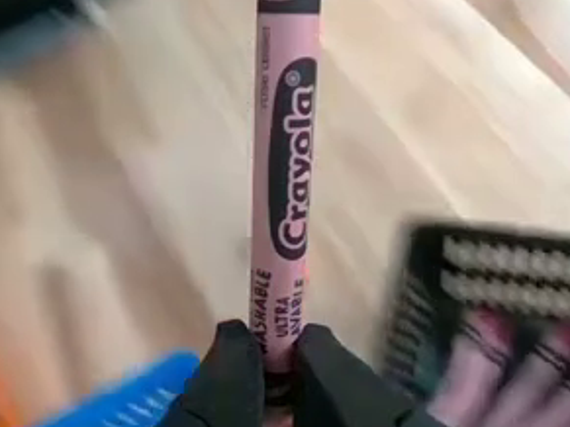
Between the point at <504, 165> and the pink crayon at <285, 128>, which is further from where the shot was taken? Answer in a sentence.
The point at <504, 165> is farther.

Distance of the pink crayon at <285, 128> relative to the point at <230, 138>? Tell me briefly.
Just about 30.9 centimetres.

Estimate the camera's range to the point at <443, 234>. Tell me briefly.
Close to 27.3 centimetres.

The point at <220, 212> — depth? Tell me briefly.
Maybe 36.4 centimetres.

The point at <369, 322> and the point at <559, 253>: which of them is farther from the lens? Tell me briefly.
the point at <369, 322>

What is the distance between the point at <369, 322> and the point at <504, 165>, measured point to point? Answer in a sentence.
It comes to 11.2 centimetres.

